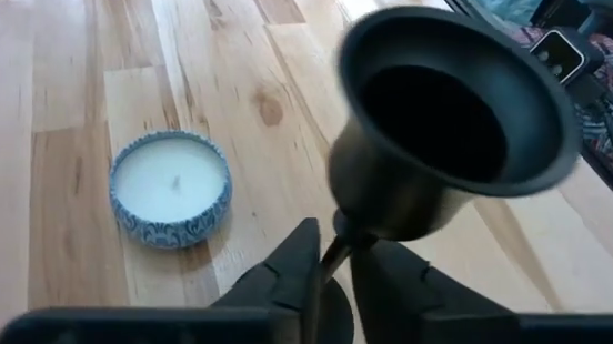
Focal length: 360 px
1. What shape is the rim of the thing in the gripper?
Its rim is round.
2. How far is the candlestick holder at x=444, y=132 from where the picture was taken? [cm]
7.9
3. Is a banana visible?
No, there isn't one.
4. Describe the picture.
A gripper holds a dark, cup-topped object over a light wooden surface, beside a white candle in a blue patterned tin.
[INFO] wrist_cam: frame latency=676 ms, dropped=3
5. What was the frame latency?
676 ms
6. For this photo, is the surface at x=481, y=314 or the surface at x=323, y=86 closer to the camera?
surface at x=481, y=314
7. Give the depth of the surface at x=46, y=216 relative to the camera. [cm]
19.5
